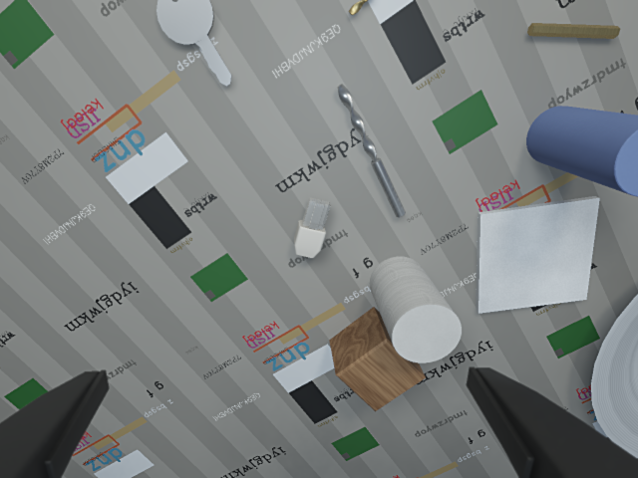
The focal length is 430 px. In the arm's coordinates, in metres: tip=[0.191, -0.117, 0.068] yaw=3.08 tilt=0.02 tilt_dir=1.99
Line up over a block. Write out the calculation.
Block: at (372, 361)
Spot straight below the gripper: (283, 228)
Offset right in the picture ≈ 0.048 m
Offset up in the picture ≈ -0.067 m
Picture right, in the arm's axes = (cos(yaw), sin(yaw)) = (cos(3.08), sin(3.08)) = (-0.998, 0.062)
Picture up, in the arm's axes = (-sin(yaw), cos(yaw)) = (-0.062, -0.998)
Move = offset right × picture right + offset up × picture up = 0.048 × (-0.998, 0.062) + (-0.067) × (-0.062, -0.998) = (-0.044, 0.070) m
Goal = tip + move = (0.191, -0.117) + (-0.044, 0.070) = (0.147, -0.047) m
Length of the move = √((-0.044)² + 0.070²) = 0.083 m
Lined up before the move (within 0.02 m)? 0.083 ≥ 0.02, so no
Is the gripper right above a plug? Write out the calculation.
Plug: at (311, 228)
Spot straight below the gripper: (283, 228)
Offset right in the picture ≈ 0.016 m
Offset up in the picture ≈ 0.004 m
Picture right, in the arm's axes = (cos(yaw), sin(yaw)) = (cos(3.08), sin(3.08)) = (-0.998, 0.062)
Picture up, in the arm's axes = (-sin(yaw), cos(yaw)) = (-0.062, -0.998)
Move = offset right × picture right + offset up × picture up = 0.016 × (-0.998, 0.062) + 0.004 × (-0.062, -0.998) = (-0.016, -0.003) m
Goal = tip + move = (0.191, -0.117) + (-0.016, -0.003) = (0.175, -0.120) m
Length of the move = √((-0.016)² + (-0.003)²) = 0.016 m
Lined up (within 0.02 m)? 0.016 < 0.02, so yes
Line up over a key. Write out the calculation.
Key: at (192, 30)
Spot straight below the gripper: (283, 228)
Offset right in the picture ≈ -0.042 m
Offset up in the picture ≈ 0.105 m
Picture right, in the arm's axes = (cos(yaw), sin(yaw)) = (cos(3.08), sin(3.08)) = (-0.998, 0.062)
Picture up, in the arm's axes = (-sin(yaw), cos(yaw)) = (-0.062, -0.998)
Move = offset right × picture right + offset up × picture up = -0.042 × (-0.998, 0.062) + 0.105 × (-0.062, -0.998) = (0.035, -0.107) m
Goal = tip + move = (0.191, -0.117) + (0.035, -0.107) = (0.226, -0.224) m
Length of the move = √(0.035² + (-0.107)²) = 0.113 m
Lined up before the move (within 0.02 m)? 0.113 ≥ 0.02, so no
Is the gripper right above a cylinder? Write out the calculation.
Cylinder: at (414, 311)
Spot straight below the gripper: (283, 228)
Offset right in the picture ≈ 0.061 m
Offset up in the picture ≈ -0.022 m
Picture right, in the arm's axes = (cos(yaw), sin(yaw)) = (cos(3.08), sin(3.08)) = (-0.998, 0.062)
Picture up, in the arm's axes = (-sin(yaw), cos(yaw)) = (-0.062, -0.998)
Move = offset right × picture right + offset up × picture up = 0.061 × (-0.998, 0.062) + (-0.022) × (-0.062, -0.998) = (-0.060, 0.026) m
Goal = tip + move = (0.191, -0.117) + (-0.060, 0.026) = (0.131, -0.091) m
Length of the move = √((-0.060)² + 0.026²) = 0.065 m
Lined up (within 0.02 m)? 0.065 ≥ 0.02, so no
